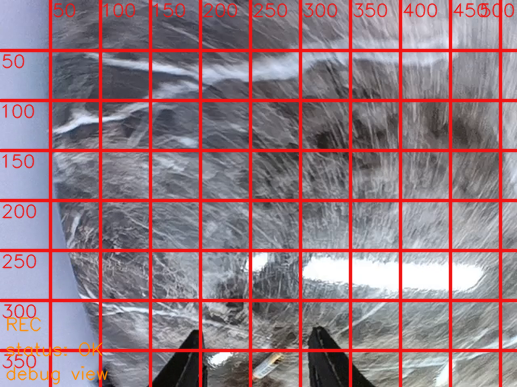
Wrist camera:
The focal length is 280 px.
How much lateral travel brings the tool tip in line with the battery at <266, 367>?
Right 1 centimeter

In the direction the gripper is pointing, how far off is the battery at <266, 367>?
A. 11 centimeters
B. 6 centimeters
B.

